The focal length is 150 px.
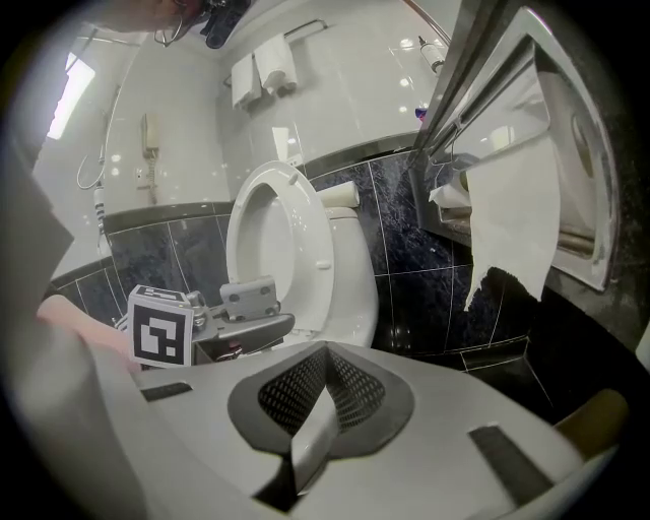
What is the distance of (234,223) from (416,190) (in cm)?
55.7

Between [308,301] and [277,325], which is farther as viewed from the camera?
[308,301]

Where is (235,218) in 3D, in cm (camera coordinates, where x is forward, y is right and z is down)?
(40.4, -27.1, -13.2)

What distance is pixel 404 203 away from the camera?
0.45m

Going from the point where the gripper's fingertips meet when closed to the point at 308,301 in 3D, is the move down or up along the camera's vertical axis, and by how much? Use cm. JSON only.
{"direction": "down", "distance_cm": 2.4}

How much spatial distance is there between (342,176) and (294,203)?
11.11 inches

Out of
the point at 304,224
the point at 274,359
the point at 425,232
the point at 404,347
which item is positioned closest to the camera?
the point at 274,359

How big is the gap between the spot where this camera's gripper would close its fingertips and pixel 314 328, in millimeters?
227

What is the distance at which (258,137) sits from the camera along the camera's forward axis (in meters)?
0.55

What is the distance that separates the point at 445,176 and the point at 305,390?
310mm

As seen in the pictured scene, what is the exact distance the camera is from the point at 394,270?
20.55 inches

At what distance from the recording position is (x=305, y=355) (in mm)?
88

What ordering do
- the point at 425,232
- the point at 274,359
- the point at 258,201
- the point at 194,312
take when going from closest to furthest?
1. the point at 274,359
2. the point at 194,312
3. the point at 258,201
4. the point at 425,232

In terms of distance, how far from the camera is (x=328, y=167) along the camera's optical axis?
0.50 meters

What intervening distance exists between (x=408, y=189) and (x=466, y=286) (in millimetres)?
399

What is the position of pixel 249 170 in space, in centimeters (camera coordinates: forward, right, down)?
(61.1, -36.4, -43.9)

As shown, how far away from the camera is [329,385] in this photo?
0.10 m

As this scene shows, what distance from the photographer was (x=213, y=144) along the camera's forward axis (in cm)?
58.3

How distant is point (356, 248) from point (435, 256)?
10.97 inches

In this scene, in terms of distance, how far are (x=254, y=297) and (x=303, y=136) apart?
0.61m

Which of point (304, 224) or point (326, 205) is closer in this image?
point (304, 224)

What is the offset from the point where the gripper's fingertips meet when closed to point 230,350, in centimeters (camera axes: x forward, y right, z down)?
(3.7, -10.3, 4.6)

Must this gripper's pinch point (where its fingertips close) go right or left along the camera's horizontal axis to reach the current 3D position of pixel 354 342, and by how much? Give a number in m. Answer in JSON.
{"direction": "right", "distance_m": 0.069}

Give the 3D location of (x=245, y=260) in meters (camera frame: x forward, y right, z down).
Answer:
(0.406, -0.232, -0.009)

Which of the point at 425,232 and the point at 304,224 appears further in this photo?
the point at 425,232

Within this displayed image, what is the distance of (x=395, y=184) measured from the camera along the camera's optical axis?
1.446 ft

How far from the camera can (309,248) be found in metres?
0.30
